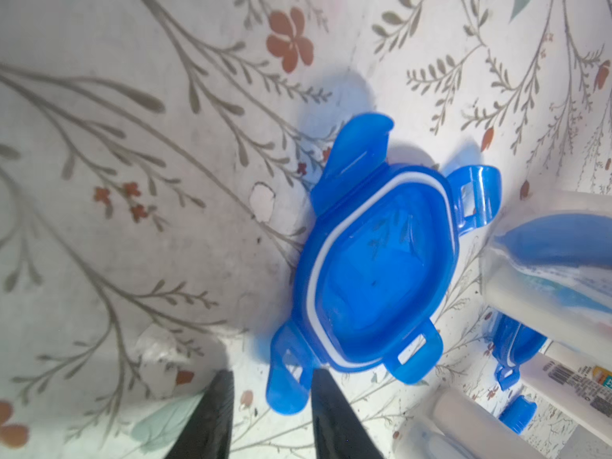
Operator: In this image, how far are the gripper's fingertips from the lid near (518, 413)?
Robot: 29.4 centimetres
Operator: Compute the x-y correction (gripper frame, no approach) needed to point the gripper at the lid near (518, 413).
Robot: right: 22.6 centimetres, down: 16.6 centimetres
